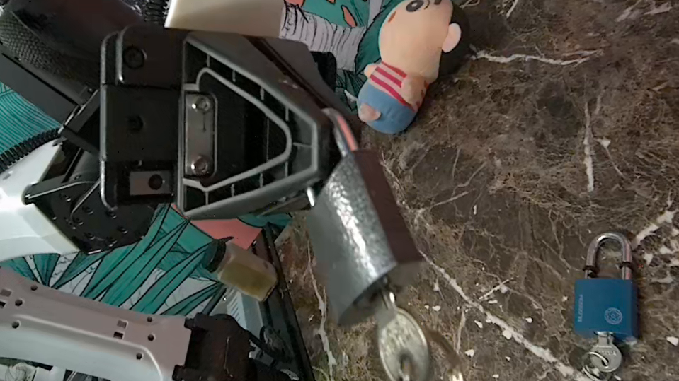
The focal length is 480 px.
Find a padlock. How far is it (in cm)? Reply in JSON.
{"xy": [605, 298], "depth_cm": 32.1}
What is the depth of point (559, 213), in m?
0.39
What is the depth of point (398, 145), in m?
0.62
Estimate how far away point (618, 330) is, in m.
0.30
